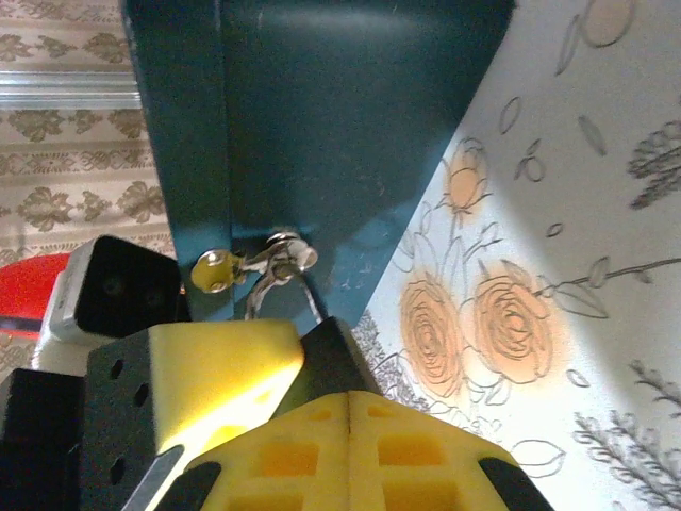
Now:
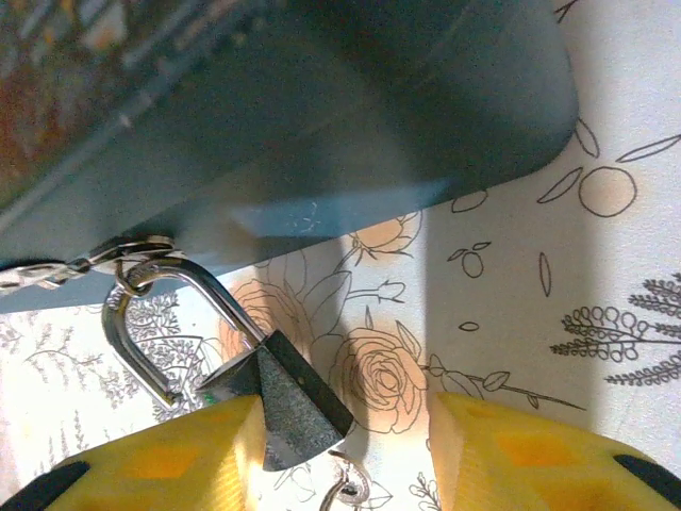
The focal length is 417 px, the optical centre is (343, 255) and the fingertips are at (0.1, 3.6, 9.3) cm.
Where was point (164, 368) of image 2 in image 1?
[385, 392]
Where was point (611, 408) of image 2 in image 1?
out of view
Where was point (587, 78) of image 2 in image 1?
out of view
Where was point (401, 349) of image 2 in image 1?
[515, 285]
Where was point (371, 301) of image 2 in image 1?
[480, 253]
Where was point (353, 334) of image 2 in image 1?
[479, 292]
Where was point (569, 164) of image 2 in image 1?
[565, 20]
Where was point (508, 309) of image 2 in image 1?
[578, 191]
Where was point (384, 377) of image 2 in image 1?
[513, 321]
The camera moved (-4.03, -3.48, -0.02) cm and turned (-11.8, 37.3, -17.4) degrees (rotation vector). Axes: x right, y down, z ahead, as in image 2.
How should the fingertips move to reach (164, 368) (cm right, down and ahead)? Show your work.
In image 1: (385, 392)
Lens distortion: small
Corrected for the turn = (385, 392) rotated by (11.8, -37.3, 17.4) degrees = (57, 278)
Disparity in x = 57 - 164 = -107 px
Pixels from centre = 57 - 343 = -286 px
Depth = (focal length × move right - pixels from centre × move ahead) / disparity = (417 × (-4.03) - (-286) × (-0.02)) / (-107) = (-1680.51 - 5.72) / (-107) = -1686.23 / (-107) = 15.8 cm
Right of the camera = (x - centre x) × depth / focal length = (164 - 343) × 15.8 / 417 = -6.8 cm
Down from the camera = (y - centre y) × depth / focal length = (368 - 255) × 15.8 / 417 = 4.3 cm
From the fingertips = (right, down, depth) - fingertips = (-6.8, 4.3, 15.8) - (0.1, 3.6, 9.3) = (-6.9, 0.7, 6.5) cm
Between the fingers? no
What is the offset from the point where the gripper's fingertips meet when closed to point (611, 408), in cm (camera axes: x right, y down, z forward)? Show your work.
In image 1: out of view, so can't triangulate
Depth ≈ 7.5 cm
Right of the camera = (x - centre x) × depth / focal length = (611 - 343) × 7.5 / 417 = 4.8 cm
Down from the camera = (y - centre y) × depth / focal length = (408 - 255) × 7.5 / 417 = 2.8 cm
From the fingertips = (right, down, depth) - fingertips = (4.8, 2.8, 7.5) - (0.1, 3.6, 9.3) = (4.7, -0.8, -1.8) cm
Between the fingers? maybe
